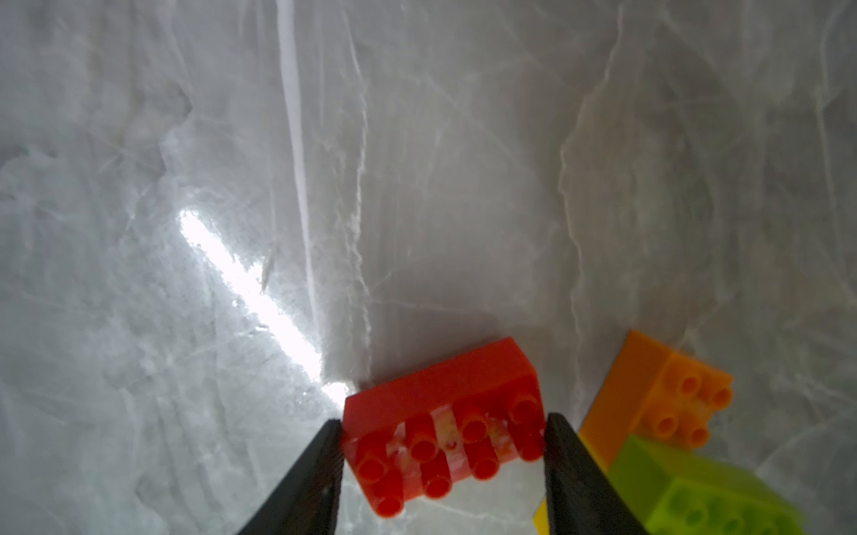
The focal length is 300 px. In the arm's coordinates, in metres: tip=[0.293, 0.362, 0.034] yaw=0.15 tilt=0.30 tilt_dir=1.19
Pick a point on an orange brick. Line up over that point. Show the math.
Orange brick: pixel (662, 394)
Spot straight below the gripper: (428, 437)
Error right in the image ≈ 0.088 m
Error up in the image ≈ 0.004 m
Image right, in the arm's axes = (cos(yaw), sin(yaw)) = (cos(0.15), sin(0.15)) = (0.989, 0.149)
Image up, in the arm's axes = (-sin(yaw), cos(yaw)) = (-0.149, 0.989)
Move = error right × image right + error up × image up = 0.088 × (0.989, 0.149) + 0.004 × (-0.149, 0.989) = (0.086, 0.017) m
Goal = tip + move = (0.293, 0.362) + (0.086, 0.017) = (0.379, 0.379) m
Length of the move = √(0.086² + 0.017²) = 0.088 m
Lined up to begin with (within 0.02 m)? 0.088 ≥ 0.02, so no
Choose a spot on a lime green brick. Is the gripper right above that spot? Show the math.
Lime green brick: pixel (685, 495)
Spot straight below the gripper: (428, 437)
Error right in the image ≈ 0.082 m
Error up in the image ≈ -0.017 m
Image right, in the arm's axes = (cos(yaw), sin(yaw)) = (cos(0.15), sin(0.15)) = (0.989, 0.149)
Image up, in the arm's axes = (-sin(yaw), cos(yaw)) = (-0.149, 0.989)
Move = error right × image right + error up × image up = 0.082 × (0.989, 0.149) + (-0.017) × (-0.149, 0.989) = (0.084, -0.005) m
Goal = tip + move = (0.293, 0.362) + (0.084, -0.005) = (0.377, 0.357) m
Length of the move = √(0.084² + (-0.005)²) = 0.084 m
Lined up (within 0.02 m)? 0.084 ≥ 0.02, so no
